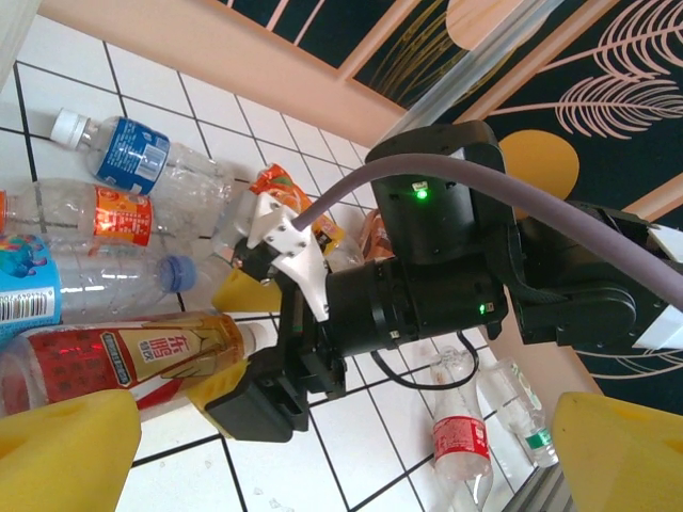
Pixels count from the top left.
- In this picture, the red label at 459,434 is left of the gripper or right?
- Right, that's it.
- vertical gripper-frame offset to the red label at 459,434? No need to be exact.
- It's 32 centimeters down.
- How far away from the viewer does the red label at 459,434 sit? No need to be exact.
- 48 centimeters, roughly.
